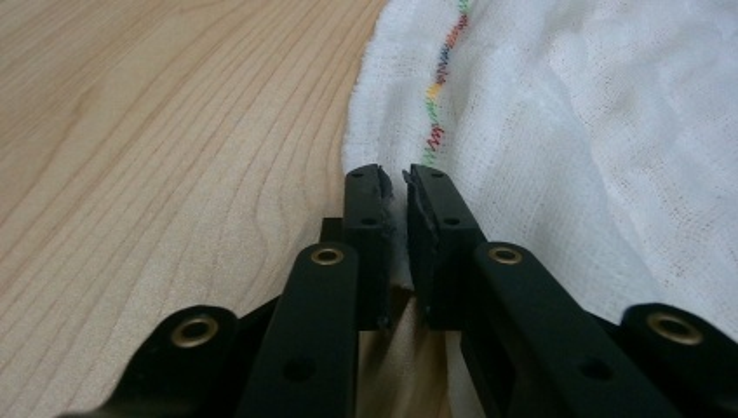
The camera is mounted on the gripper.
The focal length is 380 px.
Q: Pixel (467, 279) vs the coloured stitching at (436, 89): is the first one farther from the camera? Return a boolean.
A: False
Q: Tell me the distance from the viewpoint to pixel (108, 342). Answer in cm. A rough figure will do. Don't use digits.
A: Nine centimetres
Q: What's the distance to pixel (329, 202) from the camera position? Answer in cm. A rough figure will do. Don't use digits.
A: Eleven centimetres
